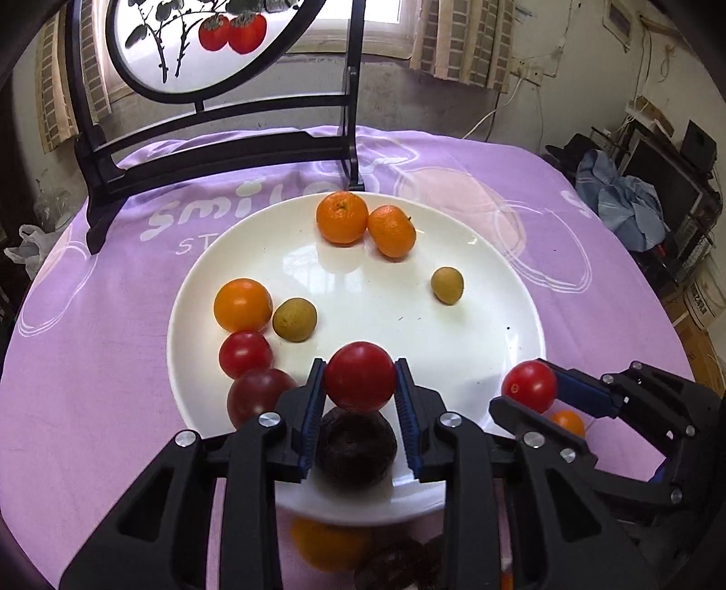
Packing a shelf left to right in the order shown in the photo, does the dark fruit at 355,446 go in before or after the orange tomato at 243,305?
after
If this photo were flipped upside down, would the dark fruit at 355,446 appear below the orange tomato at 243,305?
no
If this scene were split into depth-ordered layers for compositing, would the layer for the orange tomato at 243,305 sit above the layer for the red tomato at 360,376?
no
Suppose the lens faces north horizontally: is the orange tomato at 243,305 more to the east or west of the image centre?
west
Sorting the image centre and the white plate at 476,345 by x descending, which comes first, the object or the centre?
the object
